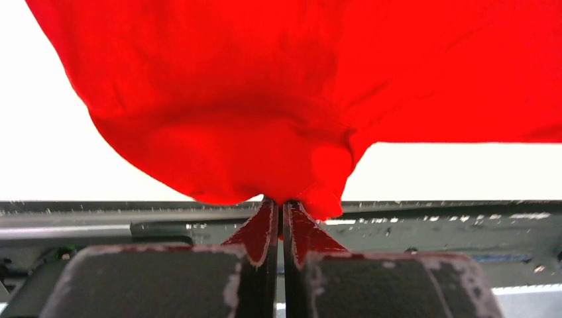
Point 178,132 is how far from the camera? ~191 mm
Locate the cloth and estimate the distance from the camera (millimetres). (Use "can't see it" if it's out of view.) 278,112, 200 mm
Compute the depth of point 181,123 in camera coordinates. ~191 mm
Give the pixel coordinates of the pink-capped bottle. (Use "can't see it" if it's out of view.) can't see it
